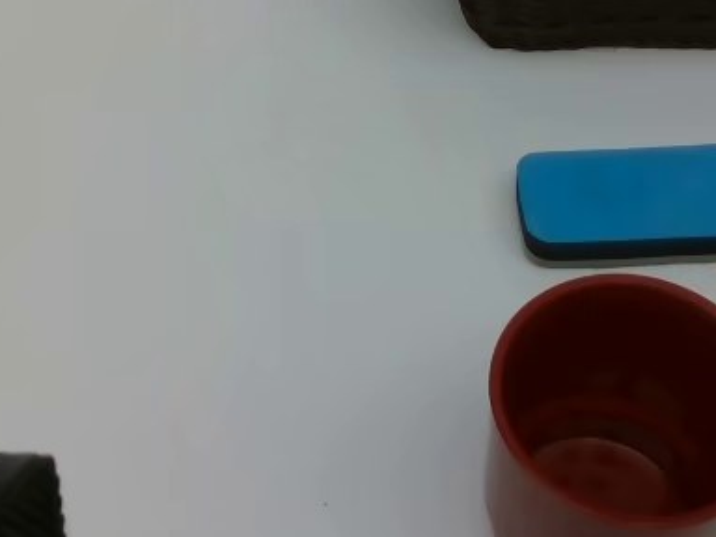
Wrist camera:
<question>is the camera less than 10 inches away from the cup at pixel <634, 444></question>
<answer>no</answer>
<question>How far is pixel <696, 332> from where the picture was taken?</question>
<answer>14.5 inches</answer>
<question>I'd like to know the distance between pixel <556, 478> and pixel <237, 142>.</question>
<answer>8.5 inches</answer>
